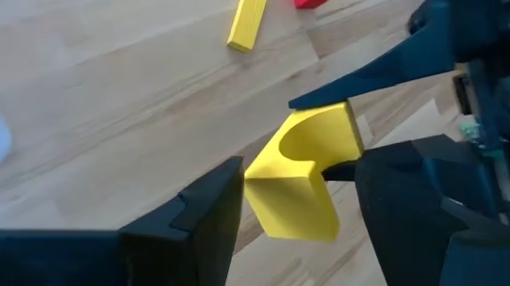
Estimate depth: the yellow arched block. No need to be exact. approx. 109 mm
